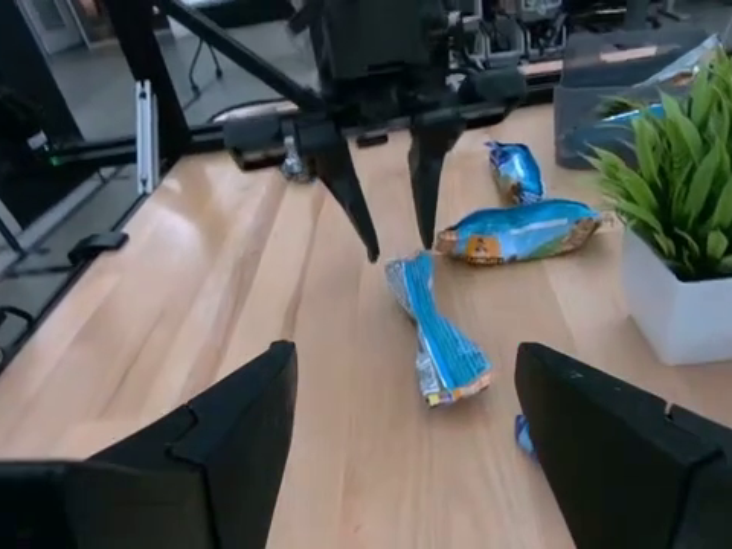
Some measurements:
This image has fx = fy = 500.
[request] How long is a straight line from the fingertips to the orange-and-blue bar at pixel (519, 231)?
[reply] 298 mm
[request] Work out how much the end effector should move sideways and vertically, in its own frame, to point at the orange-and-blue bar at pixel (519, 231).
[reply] 111 mm to the right, then 44 mm down
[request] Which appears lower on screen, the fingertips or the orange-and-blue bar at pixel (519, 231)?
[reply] the fingertips
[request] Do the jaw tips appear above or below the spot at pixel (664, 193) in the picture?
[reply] below
